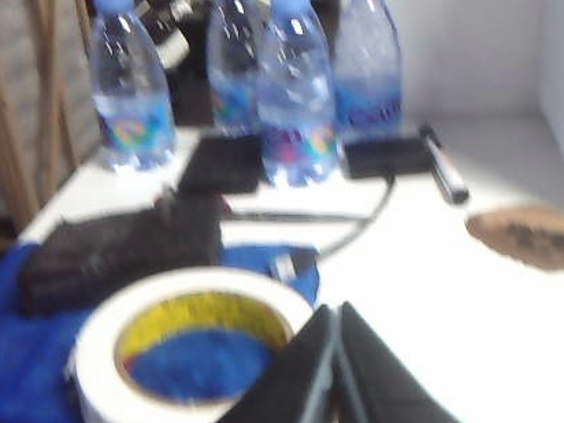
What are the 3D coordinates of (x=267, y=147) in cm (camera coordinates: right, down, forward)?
(-1.2, -5.6, 53.5)

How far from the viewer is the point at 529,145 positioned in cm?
55.9

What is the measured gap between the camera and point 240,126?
0.619 m

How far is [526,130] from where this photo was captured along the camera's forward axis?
1.915ft

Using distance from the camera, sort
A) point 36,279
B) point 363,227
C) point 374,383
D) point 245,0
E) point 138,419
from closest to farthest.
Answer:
point 374,383, point 138,419, point 36,279, point 363,227, point 245,0

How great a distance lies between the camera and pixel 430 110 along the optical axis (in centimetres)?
64.5

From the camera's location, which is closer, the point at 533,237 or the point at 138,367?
the point at 138,367

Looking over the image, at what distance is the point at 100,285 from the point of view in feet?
1.221

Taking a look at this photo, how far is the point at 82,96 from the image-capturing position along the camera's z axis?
1.959 metres

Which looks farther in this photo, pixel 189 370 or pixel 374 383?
pixel 189 370

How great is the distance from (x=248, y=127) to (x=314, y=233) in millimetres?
187

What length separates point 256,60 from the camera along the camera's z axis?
0.585 metres

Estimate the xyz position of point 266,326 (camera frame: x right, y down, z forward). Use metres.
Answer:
(-0.008, 0.060, 0.333)

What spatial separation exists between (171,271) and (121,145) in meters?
0.251

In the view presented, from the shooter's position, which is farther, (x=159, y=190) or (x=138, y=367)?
(x=159, y=190)

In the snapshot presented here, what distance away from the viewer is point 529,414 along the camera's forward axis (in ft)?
1.008

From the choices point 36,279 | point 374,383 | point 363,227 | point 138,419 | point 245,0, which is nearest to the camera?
point 374,383

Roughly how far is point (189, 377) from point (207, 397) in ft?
0.061

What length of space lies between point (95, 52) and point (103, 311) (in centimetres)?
31.0

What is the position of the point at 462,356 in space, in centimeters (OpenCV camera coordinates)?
(10.0, 8.0, 34.5)

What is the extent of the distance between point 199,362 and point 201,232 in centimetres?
9.6

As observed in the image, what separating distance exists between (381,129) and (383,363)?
1.662 ft

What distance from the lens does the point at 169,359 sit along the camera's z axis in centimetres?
32.8
